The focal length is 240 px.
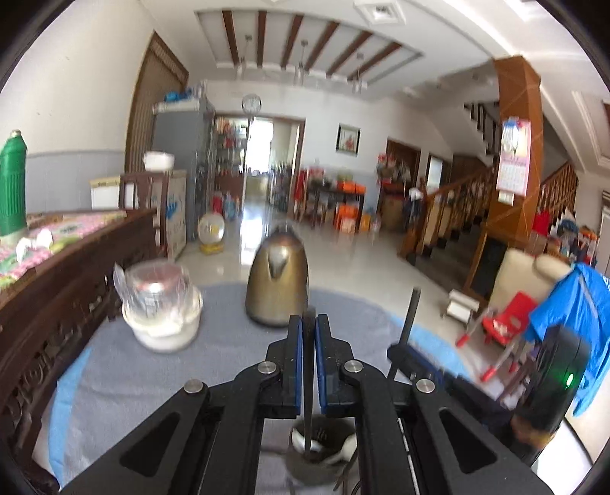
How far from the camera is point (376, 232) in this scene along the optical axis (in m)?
4.149

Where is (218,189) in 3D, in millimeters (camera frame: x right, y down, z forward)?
(-1534, -1291, 3849)

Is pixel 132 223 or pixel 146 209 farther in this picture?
pixel 146 209

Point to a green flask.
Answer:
(13,187)

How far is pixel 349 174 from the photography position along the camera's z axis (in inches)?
165.25

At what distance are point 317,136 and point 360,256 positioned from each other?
97.74 inches

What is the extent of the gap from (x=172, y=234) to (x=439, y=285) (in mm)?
2714

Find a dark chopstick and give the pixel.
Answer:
(309,419)

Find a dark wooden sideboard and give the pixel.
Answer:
(57, 305)

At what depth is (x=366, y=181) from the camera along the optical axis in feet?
14.085

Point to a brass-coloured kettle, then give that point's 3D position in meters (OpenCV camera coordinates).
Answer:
(278, 289), at (-0.051, 0.058, 0.472)

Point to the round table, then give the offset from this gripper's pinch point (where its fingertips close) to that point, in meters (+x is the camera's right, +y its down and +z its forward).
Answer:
(153,381), offset (-0.255, 0.168, 0.166)

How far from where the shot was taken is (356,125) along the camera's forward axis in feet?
12.527

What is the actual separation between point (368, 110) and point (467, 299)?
12.689 ft

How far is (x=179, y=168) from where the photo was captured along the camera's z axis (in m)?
2.205

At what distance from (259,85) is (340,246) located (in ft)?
10.496

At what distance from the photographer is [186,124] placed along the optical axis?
202.8 cm

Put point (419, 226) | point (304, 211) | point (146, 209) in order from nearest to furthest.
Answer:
point (146, 209) < point (419, 226) < point (304, 211)

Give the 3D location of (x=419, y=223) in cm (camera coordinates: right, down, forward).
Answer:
(147.7, -48.3, 272.2)

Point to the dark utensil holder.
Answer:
(320,468)

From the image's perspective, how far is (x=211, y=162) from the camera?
3.119 meters

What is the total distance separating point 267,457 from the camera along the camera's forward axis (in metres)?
0.227

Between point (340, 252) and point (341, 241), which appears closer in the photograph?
point (340, 252)
